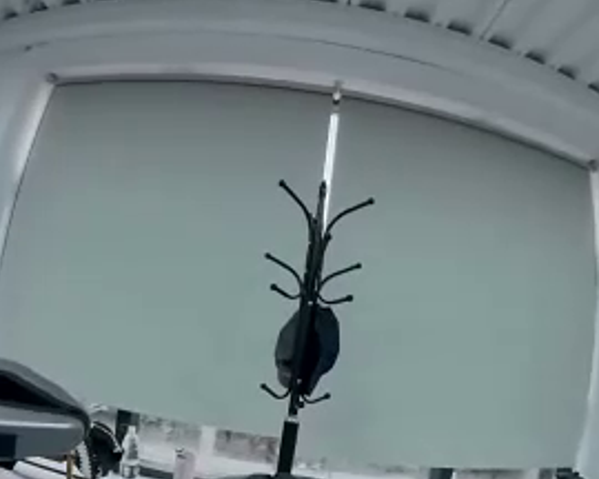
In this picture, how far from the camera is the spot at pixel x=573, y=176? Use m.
The spot at pixel x=573, y=176 sits about 1.888 m away.
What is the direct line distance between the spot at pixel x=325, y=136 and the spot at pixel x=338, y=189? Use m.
Straight line: 0.306 m.
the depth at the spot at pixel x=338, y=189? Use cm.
Close to 170.4 cm.
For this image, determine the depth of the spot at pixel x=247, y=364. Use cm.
Looks like 144.3 cm.
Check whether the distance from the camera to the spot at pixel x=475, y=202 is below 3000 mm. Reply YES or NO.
YES
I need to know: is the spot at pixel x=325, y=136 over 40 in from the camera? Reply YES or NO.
YES
